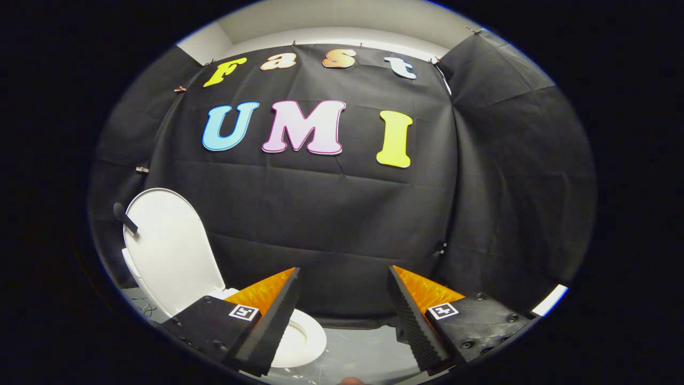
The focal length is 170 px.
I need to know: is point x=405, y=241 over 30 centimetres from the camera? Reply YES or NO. YES
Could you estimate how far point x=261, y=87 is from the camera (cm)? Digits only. 68.2
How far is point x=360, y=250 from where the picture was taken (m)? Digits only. 0.715
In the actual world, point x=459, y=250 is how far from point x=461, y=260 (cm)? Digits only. 5.8
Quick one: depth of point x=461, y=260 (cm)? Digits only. 63.4
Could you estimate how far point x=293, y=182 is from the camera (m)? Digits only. 0.696
